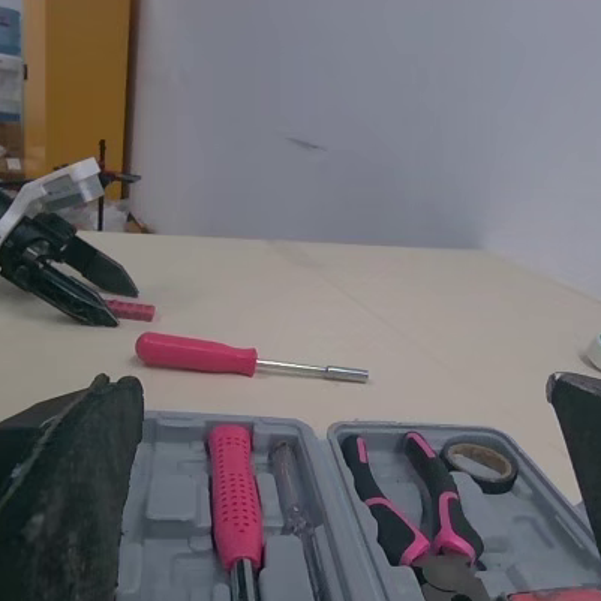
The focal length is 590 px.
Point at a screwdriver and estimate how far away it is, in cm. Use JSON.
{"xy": [161, 349], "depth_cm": 41.9}
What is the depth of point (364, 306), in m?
0.63
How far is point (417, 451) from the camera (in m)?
0.34
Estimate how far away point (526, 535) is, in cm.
29.6
